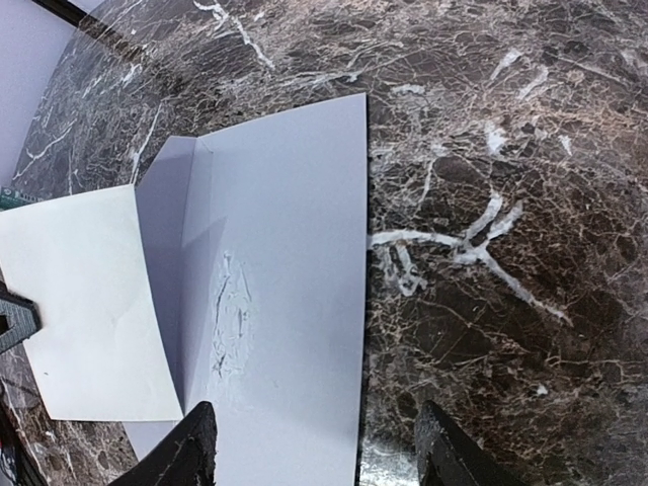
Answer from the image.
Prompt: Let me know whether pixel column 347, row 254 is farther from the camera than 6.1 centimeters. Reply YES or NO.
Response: YES.

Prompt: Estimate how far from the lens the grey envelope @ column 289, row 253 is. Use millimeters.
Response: I'd estimate 157 millimeters.

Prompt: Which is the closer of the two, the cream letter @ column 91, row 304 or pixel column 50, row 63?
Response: The closer one is the cream letter @ column 91, row 304.

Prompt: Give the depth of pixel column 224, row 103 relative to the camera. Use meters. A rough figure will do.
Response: The camera is 0.20 meters from pixel column 224, row 103.

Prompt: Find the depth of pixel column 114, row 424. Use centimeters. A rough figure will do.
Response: Pixel column 114, row 424 sits about 20 centimeters away.

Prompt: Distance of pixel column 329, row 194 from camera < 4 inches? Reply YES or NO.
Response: NO.

